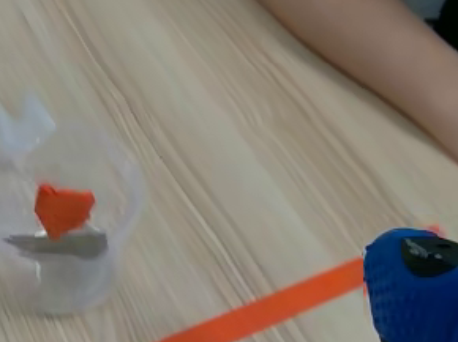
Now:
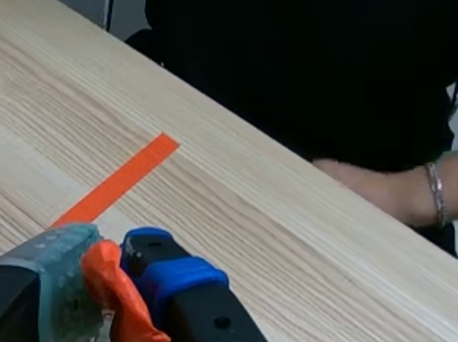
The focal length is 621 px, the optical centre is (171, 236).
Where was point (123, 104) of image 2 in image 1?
[397, 179]
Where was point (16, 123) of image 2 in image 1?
[276, 166]
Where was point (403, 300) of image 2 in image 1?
out of view
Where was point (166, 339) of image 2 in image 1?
on the gripper
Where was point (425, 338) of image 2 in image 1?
out of view
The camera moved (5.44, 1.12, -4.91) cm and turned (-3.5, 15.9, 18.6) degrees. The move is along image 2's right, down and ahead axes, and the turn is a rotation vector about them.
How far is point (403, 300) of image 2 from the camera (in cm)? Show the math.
In image 1: out of view, so can't triangulate
Depth by eye ≈ 46.7 cm
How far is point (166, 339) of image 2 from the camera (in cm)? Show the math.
In image 1: it moves with the camera, so can't triangulate
Depth by eye ≈ 9.8 cm
